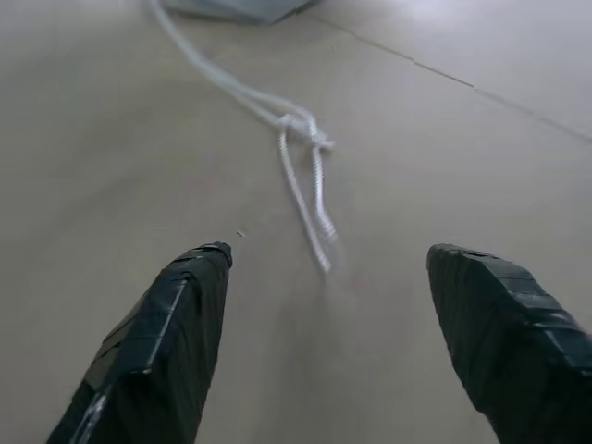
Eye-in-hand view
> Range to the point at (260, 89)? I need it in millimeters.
224 mm, roughly.
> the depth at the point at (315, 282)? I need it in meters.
That's 0.152 m.
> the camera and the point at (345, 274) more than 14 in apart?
no
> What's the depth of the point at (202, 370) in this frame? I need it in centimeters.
It's about 7.3 cm away.
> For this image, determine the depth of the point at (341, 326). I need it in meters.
It's about 0.137 m away.
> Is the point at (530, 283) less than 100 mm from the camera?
yes
